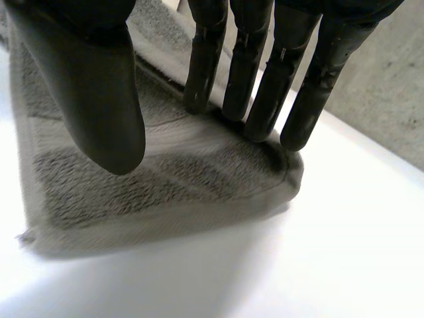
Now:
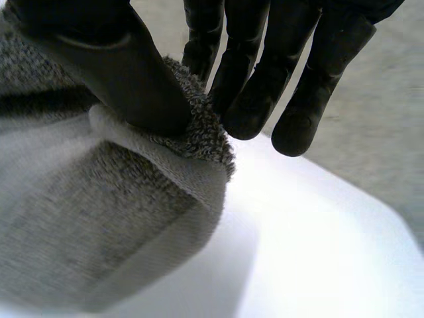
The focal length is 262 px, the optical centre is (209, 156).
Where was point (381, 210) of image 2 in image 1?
out of view
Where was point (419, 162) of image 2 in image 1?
out of view
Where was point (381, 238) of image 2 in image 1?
out of view
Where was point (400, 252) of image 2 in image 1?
out of view
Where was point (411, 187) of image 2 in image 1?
out of view
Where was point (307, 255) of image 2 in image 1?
out of view
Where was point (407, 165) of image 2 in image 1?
out of view
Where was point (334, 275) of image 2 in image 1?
out of view
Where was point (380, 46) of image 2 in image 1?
out of view
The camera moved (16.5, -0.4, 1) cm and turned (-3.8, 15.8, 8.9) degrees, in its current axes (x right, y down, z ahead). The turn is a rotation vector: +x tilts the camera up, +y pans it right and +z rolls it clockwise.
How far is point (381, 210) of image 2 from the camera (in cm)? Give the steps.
In image 1: out of view, so can't triangulate
Estimated depth ≈ 53.6 cm
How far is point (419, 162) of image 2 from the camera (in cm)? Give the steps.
In image 1: out of view, so can't triangulate
Estimated depth ≈ 54.2 cm
